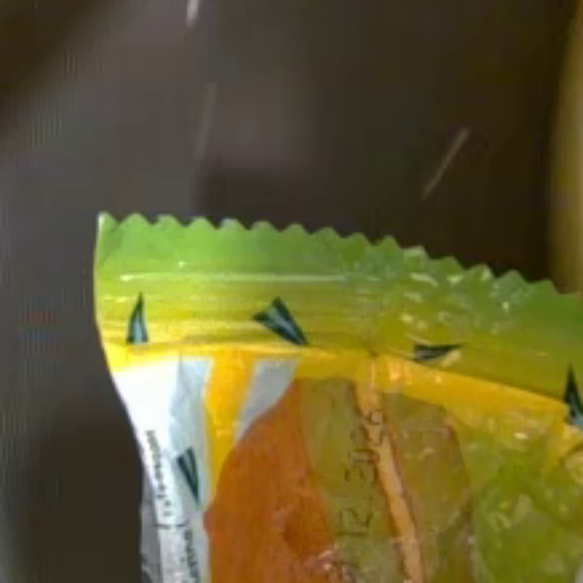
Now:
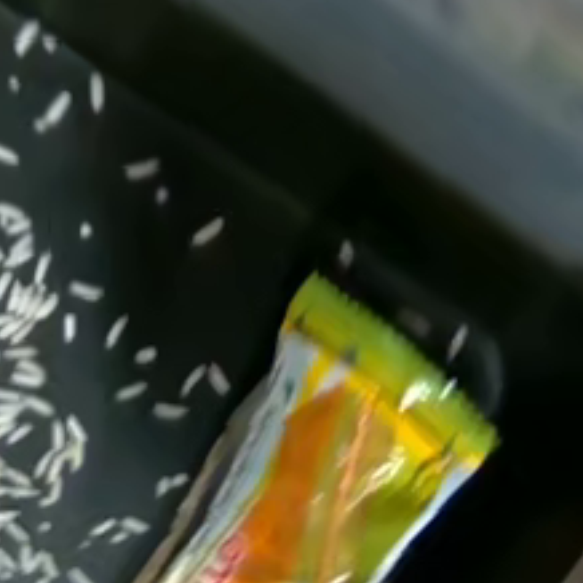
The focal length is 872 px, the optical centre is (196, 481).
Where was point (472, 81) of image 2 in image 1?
out of view
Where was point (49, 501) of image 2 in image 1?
out of view
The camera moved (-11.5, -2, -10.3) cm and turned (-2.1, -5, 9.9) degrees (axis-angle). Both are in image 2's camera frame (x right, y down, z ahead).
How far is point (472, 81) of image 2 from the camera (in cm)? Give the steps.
In image 1: out of view, so can't triangulate
Depth by eye: about 17.9 cm
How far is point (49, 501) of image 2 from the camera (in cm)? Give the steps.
In image 1: out of view, so can't triangulate
Depth by eye: about 19.1 cm
